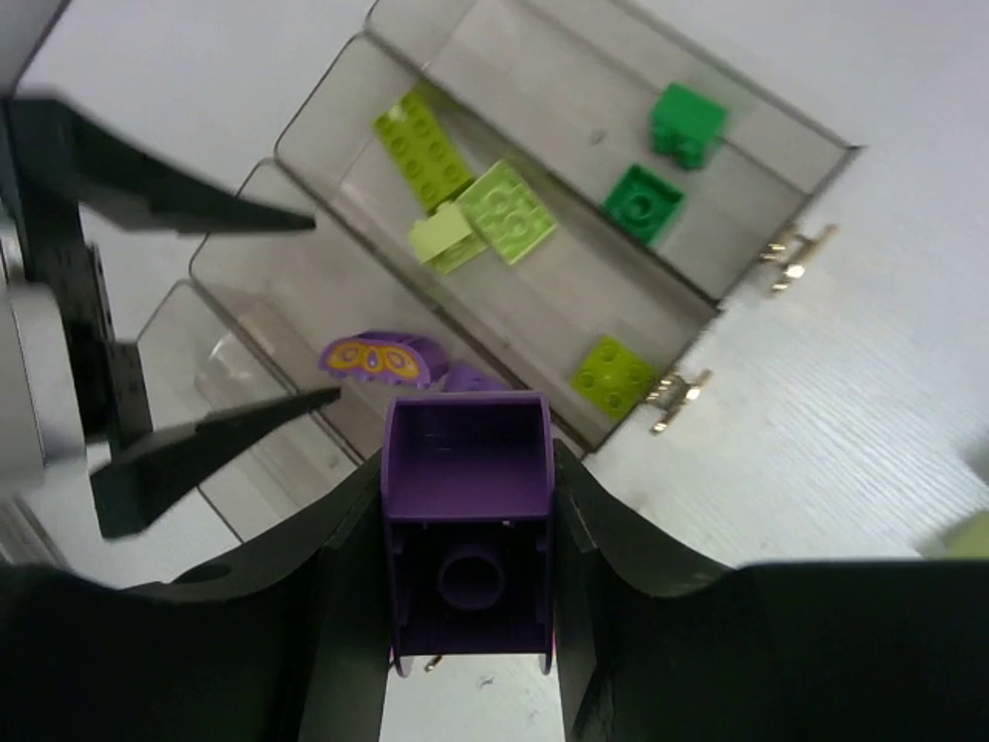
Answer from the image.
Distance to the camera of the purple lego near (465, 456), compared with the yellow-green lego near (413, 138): closer.
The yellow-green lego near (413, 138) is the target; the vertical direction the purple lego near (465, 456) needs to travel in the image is up.
